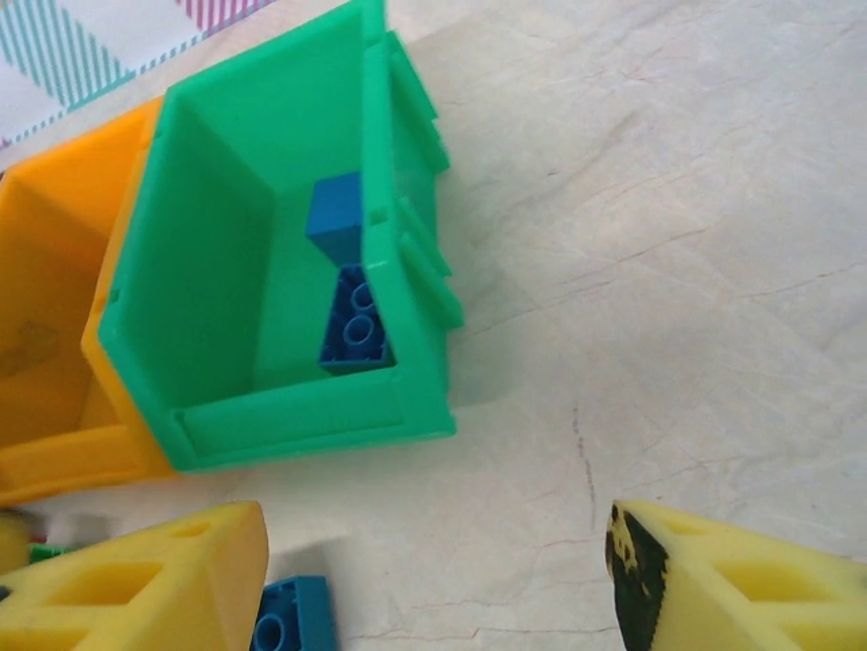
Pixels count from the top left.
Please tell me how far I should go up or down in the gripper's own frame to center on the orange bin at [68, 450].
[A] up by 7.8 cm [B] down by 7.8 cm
[B]

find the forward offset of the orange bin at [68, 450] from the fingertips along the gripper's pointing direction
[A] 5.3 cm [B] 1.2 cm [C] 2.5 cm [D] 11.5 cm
[D]

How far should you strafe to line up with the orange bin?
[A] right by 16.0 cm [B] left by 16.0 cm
[B]

